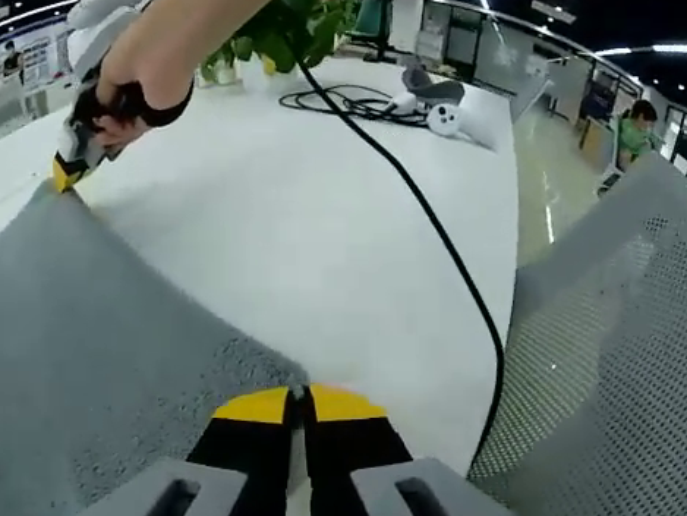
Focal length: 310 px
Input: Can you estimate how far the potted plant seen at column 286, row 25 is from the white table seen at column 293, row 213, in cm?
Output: About 47.9 centimeters.
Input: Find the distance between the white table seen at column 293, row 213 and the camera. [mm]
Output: About 269 millimeters.
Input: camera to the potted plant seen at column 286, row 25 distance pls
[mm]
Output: About 485 millimeters.
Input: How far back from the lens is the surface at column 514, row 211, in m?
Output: About 0.339 meters.
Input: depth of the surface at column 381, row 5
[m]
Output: About 1.318 meters.
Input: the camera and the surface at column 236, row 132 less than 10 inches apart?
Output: No.
